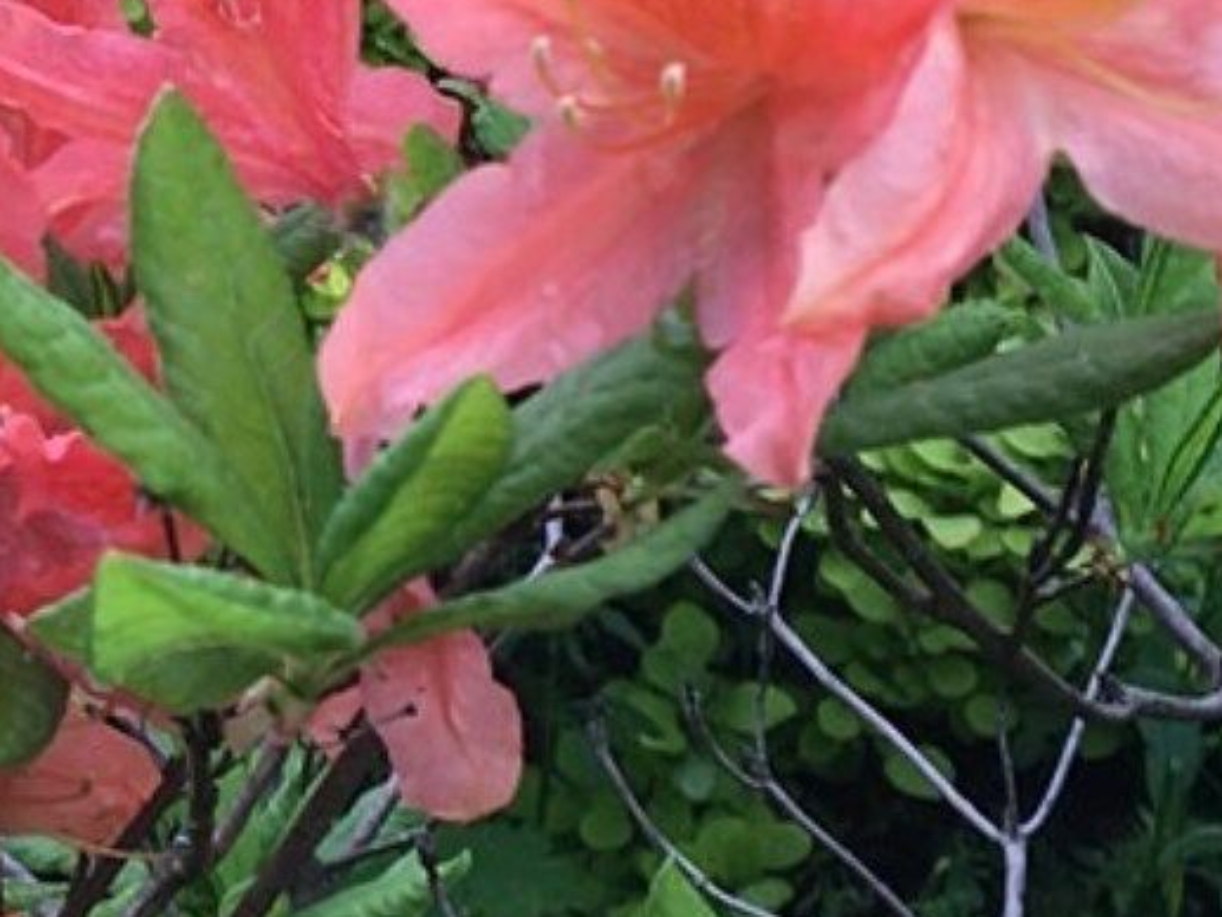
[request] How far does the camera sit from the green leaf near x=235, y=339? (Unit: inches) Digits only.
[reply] 20.4
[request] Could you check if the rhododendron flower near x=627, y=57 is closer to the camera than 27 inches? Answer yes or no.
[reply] Yes
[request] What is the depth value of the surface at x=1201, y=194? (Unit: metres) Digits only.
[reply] 0.486
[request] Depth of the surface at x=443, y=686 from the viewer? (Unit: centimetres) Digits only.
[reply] 56.9
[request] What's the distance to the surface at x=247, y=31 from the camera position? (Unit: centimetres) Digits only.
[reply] 58.4
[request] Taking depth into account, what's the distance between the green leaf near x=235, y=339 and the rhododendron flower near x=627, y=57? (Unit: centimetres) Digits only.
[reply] 5.7
